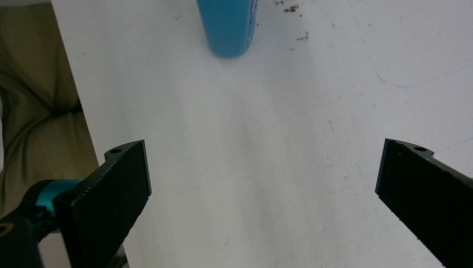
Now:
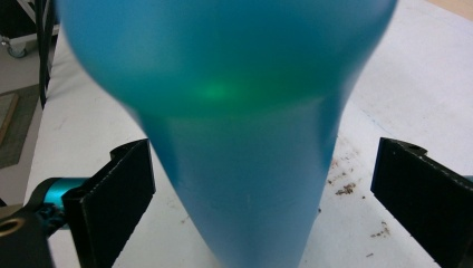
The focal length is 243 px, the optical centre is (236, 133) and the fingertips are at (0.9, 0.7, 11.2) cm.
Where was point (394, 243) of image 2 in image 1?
[308, 45]
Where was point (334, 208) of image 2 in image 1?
[279, 20]
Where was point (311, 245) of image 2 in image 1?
[259, 40]
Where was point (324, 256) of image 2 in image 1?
[265, 47]
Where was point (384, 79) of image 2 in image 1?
out of view
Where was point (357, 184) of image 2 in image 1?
[299, 6]
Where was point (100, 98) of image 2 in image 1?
out of view
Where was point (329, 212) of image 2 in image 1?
[276, 22]
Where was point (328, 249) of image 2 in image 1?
[269, 44]
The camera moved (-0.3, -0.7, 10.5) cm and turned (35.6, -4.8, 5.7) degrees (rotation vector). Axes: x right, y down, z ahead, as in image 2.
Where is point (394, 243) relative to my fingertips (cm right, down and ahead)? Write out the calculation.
Same point in image 1: (308, 45)
Lens distortion: small
Corrected for the turn = (308, 45) rotated by (-35.6, 4.8, -5.7) degrees = (327, 193)
Shift in x = 327 - 394 = -67 px
Pixels from centre = 327 - 236 = 91 px
Depth = (focal length * move right - pixels from centre * move ahead) / shift = (243 * (-0.3) - 91 * 10.5) / (-67) = (-72.9 - 955.5) / (-67) = -1028.4 / (-67) = 15.3 cm
Right of the camera ≈ 10.0 cm
Down from the camera ≈ 7.1 cm
Offset = (right, down, depth) - fingertips = (10.0, 7.1, 15.3) - (0.9, 0.7, 11.2) = (9.1, 6.4, 4.1) cm
Between the fingers? no
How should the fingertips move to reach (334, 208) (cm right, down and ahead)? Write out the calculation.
Same point in image 1: (279, 20)
Lens distortion: small
Corrected for the turn = (279, 20) rotated by (-35.6, 4.8, -5.7) degrees = (293, 174)
Shift in x = 293 - 334 = -41 px
Pixels from centre = 293 - 236 = 57 px
Depth = (focal length * move right - pixels from centre * move ahead) / shift = (243 * (-0.3) - 57 * 10.5) / (-41) = (-72.9 - 598.5) / (-41) = -671.4 / (-41) = 16.4 cm
Right of the camera = (x - centre x) * depth / focal length = (334 - 236) * 16.4 / 243 = 6.6 cm
Down from the camera = (y - centre y) * depth / focal length = (208 - 133) * 16.4 / 243 = 5.1 cm
Offset = (right, down, depth) - fingertips = (6.6, 5.1, 16.4) - (0.9, 0.7, 11.2) = (5.7, 4.4, 5.2) cm
Between the fingers? no
